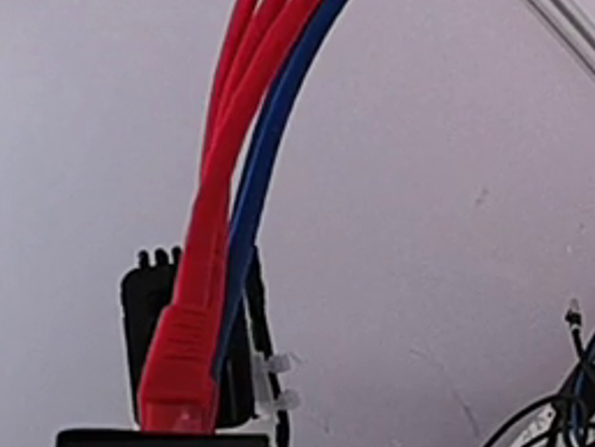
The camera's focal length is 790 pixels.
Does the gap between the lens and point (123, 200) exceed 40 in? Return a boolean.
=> false
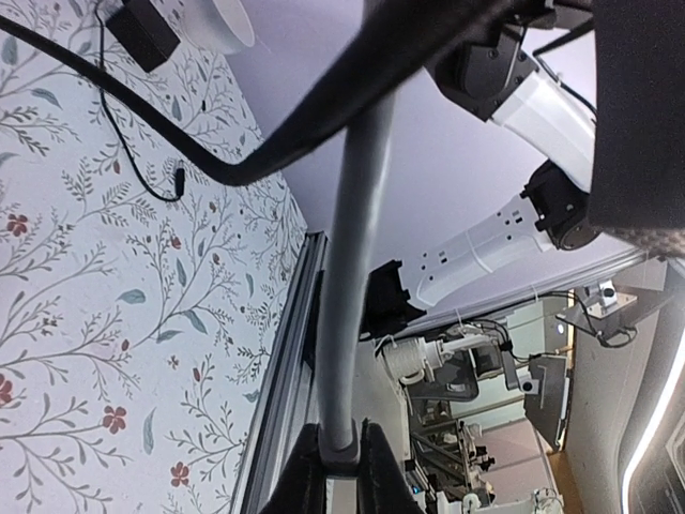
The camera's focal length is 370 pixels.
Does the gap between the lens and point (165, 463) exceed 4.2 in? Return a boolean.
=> true
